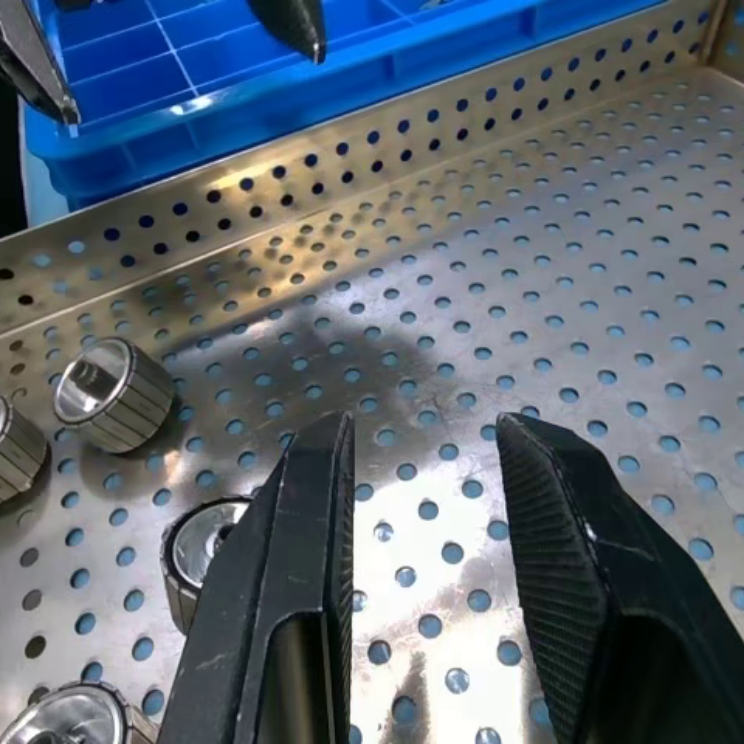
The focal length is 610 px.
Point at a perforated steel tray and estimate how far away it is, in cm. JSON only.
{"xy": [591, 233], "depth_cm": 24.4}
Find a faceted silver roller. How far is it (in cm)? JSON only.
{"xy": [112, 396], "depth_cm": 18.9}
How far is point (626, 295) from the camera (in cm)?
22.3
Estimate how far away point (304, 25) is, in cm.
15.0
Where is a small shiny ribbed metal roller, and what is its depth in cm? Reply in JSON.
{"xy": [192, 541], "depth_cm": 15.3}
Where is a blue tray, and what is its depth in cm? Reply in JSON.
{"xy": [182, 84], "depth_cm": 33.2}
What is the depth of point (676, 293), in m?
0.22
